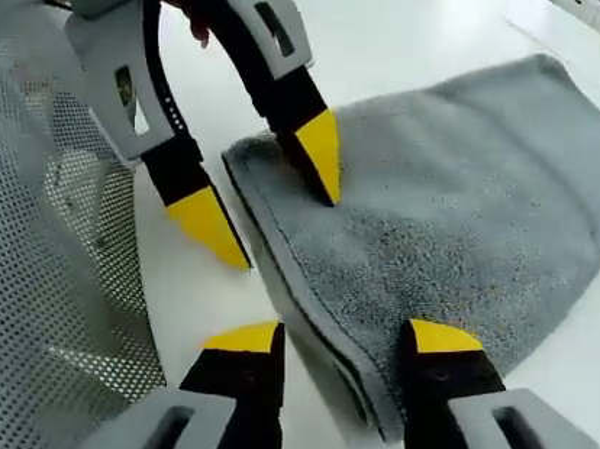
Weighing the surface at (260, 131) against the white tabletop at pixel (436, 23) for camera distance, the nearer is the surface at (260, 131).
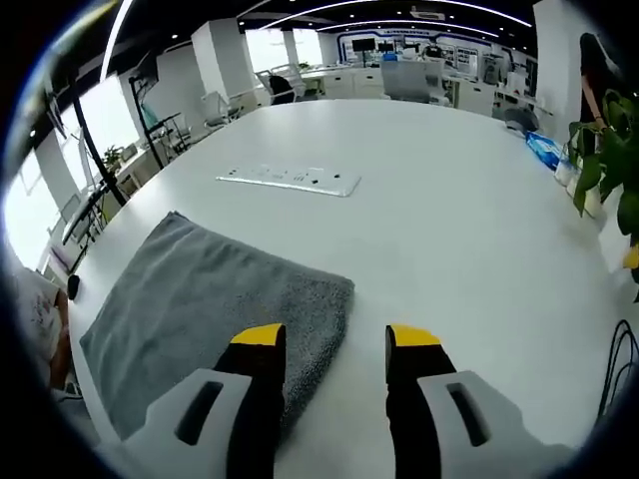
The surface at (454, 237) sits 20 centimetres from the camera.
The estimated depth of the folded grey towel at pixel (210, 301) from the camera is 19 centimetres.
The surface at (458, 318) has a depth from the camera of 14 centimetres.
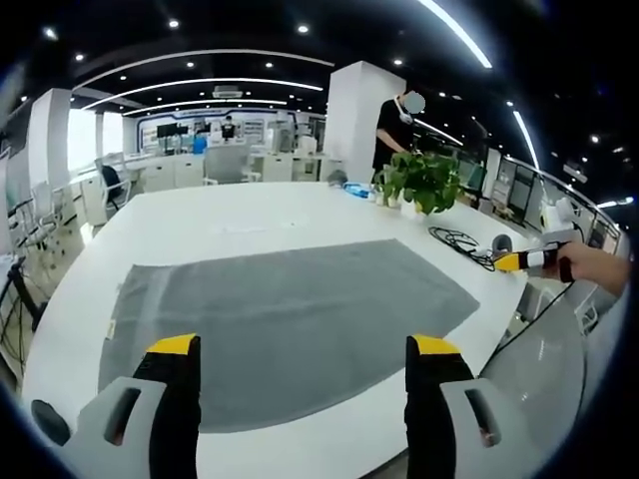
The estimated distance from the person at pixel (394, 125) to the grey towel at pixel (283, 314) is 190 centimetres.
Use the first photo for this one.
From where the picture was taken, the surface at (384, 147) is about 17 centimetres away.
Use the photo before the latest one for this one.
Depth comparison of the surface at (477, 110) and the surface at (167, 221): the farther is the surface at (477, 110).
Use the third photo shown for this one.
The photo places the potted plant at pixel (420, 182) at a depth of 71 centimetres.
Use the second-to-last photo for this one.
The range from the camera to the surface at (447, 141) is 36 centimetres.
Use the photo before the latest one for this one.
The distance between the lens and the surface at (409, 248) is 20 centimetres.
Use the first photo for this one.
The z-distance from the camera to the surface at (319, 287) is 13 centimetres.
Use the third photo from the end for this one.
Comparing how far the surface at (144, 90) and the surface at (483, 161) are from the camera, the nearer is the surface at (144, 90).
